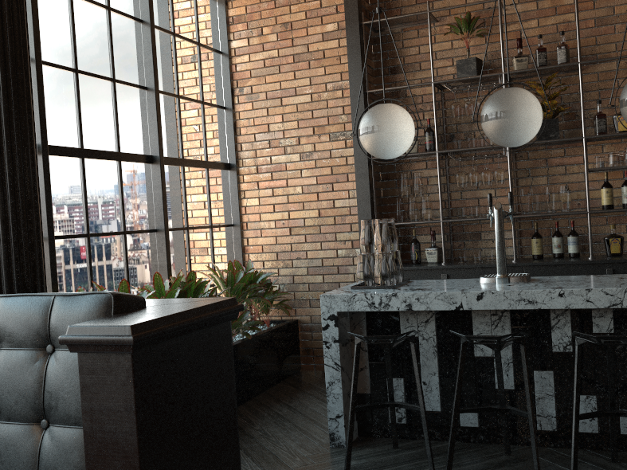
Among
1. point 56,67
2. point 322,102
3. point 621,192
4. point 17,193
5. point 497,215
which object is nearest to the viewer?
point 17,193

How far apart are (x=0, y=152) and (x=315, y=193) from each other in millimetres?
4024

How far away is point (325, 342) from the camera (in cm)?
413

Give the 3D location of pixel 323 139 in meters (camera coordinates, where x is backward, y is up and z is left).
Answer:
(-6.15, 0.83, -0.09)

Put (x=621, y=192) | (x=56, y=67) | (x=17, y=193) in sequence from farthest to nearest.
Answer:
(x=621, y=192), (x=56, y=67), (x=17, y=193)

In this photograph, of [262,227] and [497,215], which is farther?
[262,227]

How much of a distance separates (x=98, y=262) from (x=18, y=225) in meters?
2.43

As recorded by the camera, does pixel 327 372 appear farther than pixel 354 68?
No

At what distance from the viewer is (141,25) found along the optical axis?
5301 millimetres

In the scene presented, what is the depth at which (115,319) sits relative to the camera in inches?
60.6

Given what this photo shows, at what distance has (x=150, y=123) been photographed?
5308 mm

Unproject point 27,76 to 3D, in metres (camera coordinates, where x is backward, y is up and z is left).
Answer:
(-2.38, 0.54, 0.97)

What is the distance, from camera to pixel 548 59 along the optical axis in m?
5.82

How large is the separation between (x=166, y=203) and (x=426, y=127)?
2.39 metres

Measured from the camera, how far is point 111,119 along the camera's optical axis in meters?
4.91

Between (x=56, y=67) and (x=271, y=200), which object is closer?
(x=56, y=67)

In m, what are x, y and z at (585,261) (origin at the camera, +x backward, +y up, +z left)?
(-5.30, -0.20, -2.03)

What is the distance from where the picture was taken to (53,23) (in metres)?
4.42

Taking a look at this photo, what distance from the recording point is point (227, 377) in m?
1.82

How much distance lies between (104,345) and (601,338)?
2.53 metres

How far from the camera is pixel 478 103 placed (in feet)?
18.7

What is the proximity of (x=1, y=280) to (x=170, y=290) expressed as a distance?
2.23 m

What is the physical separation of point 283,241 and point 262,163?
730 millimetres
